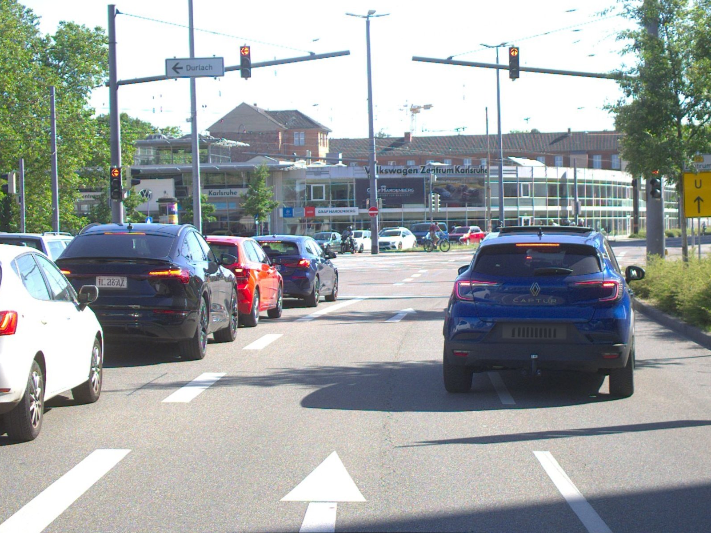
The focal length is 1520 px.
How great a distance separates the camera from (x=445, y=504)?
878cm

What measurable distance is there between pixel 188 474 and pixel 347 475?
3.38ft

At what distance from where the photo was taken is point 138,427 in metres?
12.0

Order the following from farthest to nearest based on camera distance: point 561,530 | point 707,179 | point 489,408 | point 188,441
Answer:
point 707,179, point 489,408, point 188,441, point 561,530

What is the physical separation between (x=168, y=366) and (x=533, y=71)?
23.3 metres

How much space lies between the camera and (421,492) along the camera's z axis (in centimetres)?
911

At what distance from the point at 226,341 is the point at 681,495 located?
40.9 feet

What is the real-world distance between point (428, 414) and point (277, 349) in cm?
664

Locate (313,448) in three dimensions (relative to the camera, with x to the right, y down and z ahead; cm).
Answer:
(-30, 130, 1094)

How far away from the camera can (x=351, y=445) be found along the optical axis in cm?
1104

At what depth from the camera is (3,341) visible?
420 inches

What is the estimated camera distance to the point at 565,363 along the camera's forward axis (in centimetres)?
1362

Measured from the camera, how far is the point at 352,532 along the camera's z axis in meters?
7.89

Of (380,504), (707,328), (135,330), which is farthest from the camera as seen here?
(707,328)

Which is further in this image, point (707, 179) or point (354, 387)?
point (707, 179)

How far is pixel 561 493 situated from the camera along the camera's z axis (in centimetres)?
905

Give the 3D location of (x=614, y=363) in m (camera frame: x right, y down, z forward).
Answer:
(2.28, 0.85, 13.40)

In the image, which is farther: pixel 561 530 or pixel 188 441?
pixel 188 441

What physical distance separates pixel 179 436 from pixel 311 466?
5.68 feet

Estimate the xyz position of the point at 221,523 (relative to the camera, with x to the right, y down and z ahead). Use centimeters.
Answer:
(-72, 137, 815)

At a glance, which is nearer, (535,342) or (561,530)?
(561,530)

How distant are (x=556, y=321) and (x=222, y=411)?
3.09 metres

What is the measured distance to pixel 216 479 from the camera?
965 centimetres
